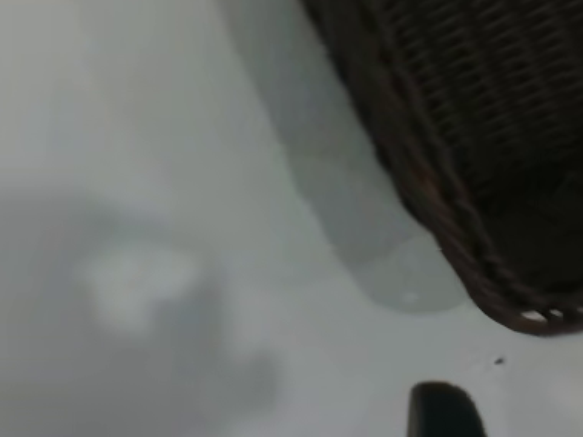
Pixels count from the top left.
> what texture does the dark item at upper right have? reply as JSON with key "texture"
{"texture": "woven"}
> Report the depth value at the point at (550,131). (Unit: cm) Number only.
40.8
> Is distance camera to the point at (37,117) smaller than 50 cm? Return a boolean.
True
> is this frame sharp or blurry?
blurry
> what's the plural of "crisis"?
crises
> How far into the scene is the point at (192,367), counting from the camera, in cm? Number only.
37.5
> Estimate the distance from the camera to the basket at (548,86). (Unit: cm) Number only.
40.8
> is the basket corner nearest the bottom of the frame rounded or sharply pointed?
rounded
